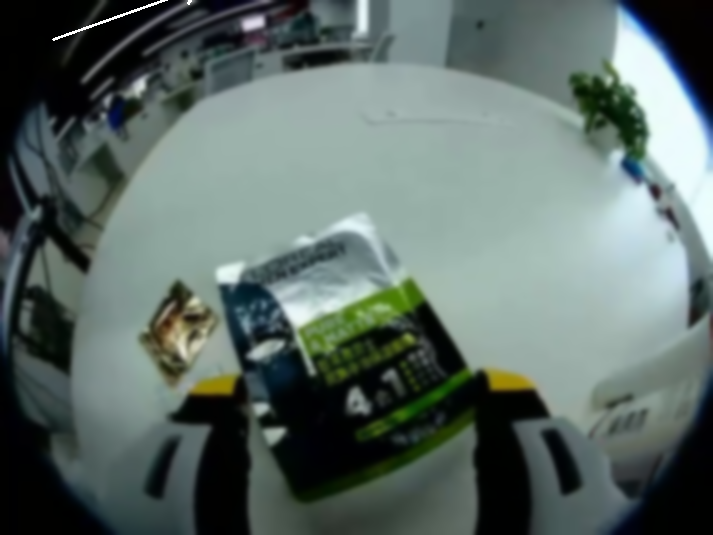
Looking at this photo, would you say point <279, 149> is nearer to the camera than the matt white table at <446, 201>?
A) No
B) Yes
A)
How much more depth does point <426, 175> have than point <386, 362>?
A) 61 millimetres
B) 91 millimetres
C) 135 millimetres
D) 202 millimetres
B)
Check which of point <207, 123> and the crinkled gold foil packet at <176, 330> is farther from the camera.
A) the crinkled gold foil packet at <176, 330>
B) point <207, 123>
B)
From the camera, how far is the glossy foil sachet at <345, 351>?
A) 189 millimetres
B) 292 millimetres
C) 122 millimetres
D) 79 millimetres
C)
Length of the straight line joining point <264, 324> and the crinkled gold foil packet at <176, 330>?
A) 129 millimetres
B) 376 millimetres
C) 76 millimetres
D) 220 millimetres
C)
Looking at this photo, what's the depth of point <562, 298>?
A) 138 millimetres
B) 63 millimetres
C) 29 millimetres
A)
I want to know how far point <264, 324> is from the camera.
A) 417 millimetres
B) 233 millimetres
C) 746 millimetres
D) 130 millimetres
D)
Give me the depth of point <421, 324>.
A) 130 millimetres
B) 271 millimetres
A)
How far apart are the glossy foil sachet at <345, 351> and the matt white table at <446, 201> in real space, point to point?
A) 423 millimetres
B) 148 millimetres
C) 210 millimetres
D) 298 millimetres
B)
